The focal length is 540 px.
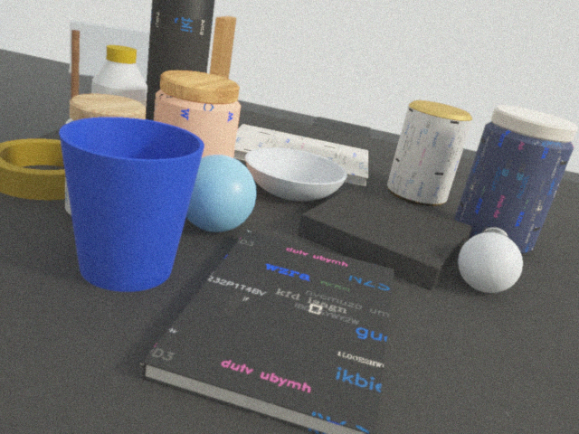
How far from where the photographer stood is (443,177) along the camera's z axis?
61.6cm

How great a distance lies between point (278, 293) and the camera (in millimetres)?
376

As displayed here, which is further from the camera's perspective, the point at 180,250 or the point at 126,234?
the point at 180,250

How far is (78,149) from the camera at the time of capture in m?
0.32

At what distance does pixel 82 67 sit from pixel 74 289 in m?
1.86

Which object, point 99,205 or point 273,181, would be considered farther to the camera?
point 273,181

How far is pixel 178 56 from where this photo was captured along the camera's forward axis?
655mm

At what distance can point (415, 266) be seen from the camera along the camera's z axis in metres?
0.44

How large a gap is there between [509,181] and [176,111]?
12.52 inches

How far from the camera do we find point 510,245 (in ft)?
1.43

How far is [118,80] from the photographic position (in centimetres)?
54.2

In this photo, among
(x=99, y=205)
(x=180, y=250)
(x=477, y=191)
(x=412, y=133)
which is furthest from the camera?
(x=412, y=133)

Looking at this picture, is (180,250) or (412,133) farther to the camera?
(412,133)

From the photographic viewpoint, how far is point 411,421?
0.30 m

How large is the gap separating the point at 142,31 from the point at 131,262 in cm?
187.5

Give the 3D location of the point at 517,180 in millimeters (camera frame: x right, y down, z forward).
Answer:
(215, -35, 505)

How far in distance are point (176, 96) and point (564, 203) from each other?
1.811 feet

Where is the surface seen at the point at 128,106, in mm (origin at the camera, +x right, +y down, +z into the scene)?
(-128, -89, 428)

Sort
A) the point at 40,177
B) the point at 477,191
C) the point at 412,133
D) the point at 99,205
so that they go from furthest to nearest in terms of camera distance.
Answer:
the point at 412,133, the point at 477,191, the point at 40,177, the point at 99,205

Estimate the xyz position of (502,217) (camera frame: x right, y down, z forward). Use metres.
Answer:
(0.207, 0.000, 0.521)

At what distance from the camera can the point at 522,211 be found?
0.52 metres

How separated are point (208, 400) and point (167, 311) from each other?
3.30 inches
